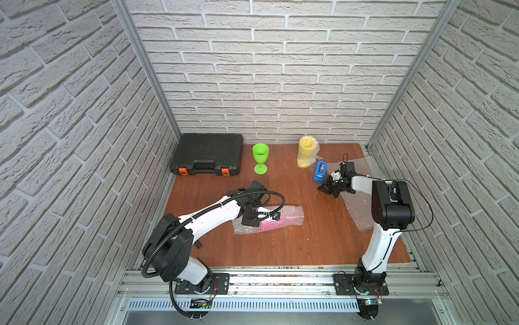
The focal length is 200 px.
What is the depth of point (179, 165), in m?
1.029
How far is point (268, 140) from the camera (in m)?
1.242
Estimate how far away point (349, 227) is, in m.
0.907
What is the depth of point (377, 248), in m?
0.603
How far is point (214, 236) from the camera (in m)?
0.873
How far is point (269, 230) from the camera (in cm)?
86.3
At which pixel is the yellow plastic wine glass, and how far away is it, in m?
(307, 144), 1.053 m
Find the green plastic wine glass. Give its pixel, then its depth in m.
(260, 151), 1.033 m
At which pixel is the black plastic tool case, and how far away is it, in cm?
(196, 153), 109.9 cm
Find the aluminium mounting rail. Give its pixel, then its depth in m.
(259, 288), 0.750 m
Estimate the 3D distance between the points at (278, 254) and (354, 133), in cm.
84.1
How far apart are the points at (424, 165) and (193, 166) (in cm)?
108.0
